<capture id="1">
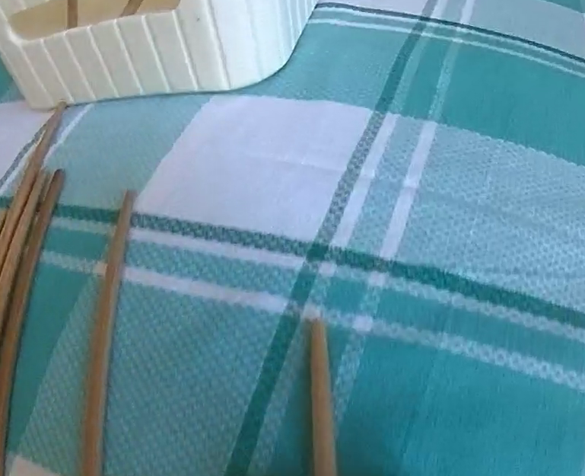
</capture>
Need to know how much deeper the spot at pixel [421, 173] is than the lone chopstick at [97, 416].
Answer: Looks like 0.04 m.
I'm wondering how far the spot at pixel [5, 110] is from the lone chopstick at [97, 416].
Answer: About 0.23 m apart.
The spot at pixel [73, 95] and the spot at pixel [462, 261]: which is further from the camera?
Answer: Looks like the spot at pixel [73, 95].
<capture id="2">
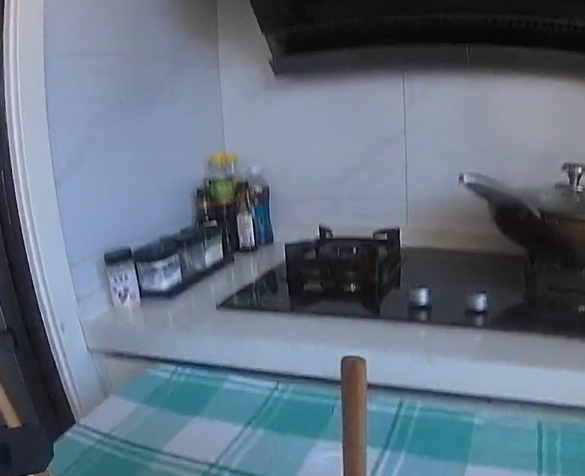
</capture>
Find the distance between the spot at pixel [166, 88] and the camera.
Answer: 1.04 m.
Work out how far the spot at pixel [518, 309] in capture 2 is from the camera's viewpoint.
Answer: Close to 0.67 m.
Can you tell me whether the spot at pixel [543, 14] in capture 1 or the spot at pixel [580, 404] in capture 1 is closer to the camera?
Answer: The spot at pixel [580, 404] in capture 1 is closer.
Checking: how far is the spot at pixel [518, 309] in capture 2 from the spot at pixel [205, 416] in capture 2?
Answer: Around 0.50 m.
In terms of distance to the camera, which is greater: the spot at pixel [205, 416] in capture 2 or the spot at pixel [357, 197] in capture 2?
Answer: The spot at pixel [357, 197] in capture 2 is the farther one.
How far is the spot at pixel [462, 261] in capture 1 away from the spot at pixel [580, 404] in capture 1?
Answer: It comes to 0.06 m.
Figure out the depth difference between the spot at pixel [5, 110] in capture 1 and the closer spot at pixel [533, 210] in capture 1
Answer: Estimated 0.10 m.
